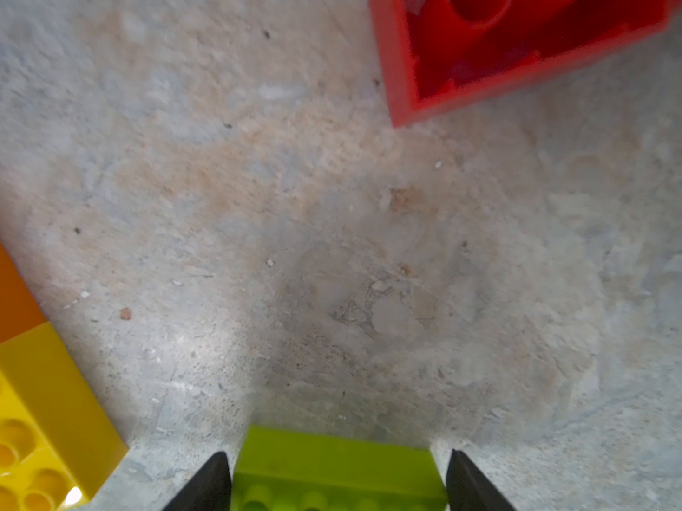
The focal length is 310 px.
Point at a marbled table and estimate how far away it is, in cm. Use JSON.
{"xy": [385, 233], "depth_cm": 9.0}
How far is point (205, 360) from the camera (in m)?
0.10
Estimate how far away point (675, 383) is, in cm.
10.5
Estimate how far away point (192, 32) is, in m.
0.08
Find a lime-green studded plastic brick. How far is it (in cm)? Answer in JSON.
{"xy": [337, 491], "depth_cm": 8.8}
